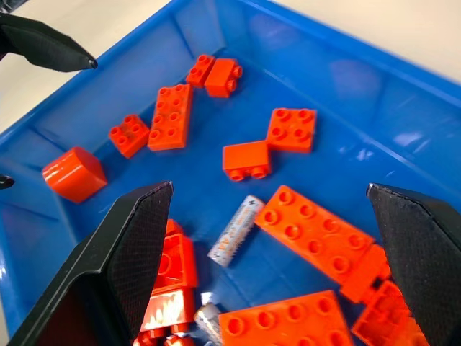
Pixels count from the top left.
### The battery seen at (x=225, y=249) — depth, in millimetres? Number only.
166

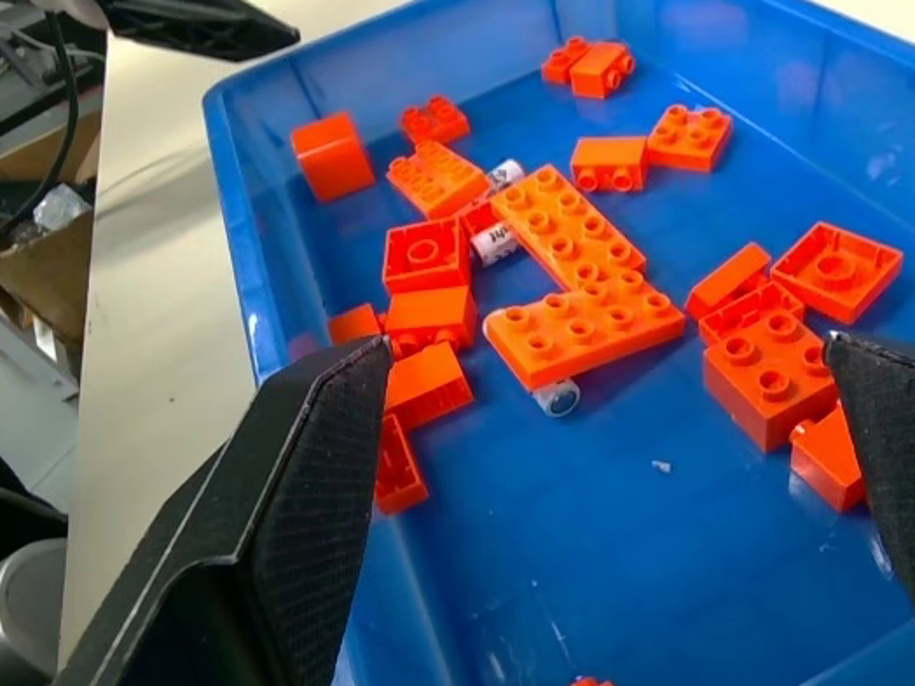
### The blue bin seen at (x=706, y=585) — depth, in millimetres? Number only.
173

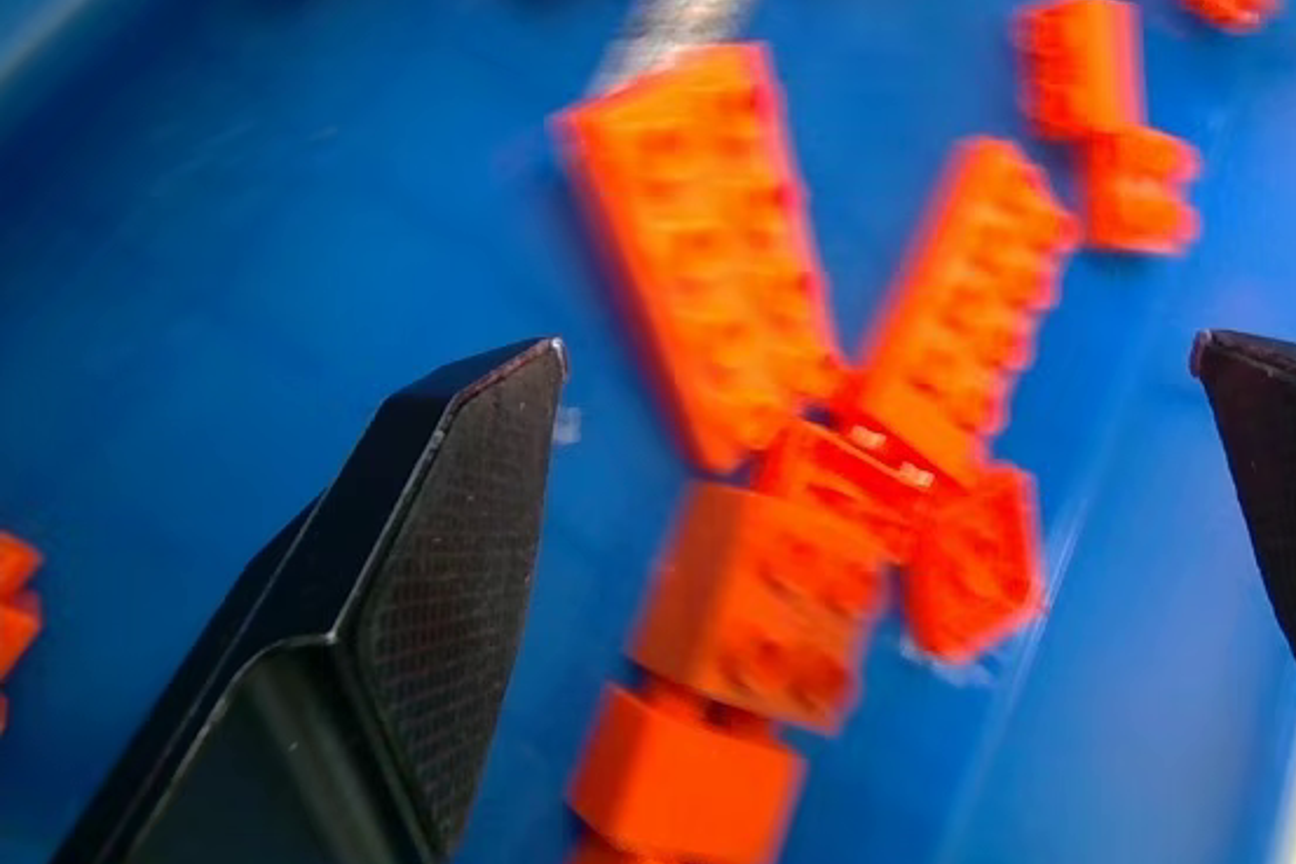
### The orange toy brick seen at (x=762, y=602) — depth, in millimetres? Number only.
135

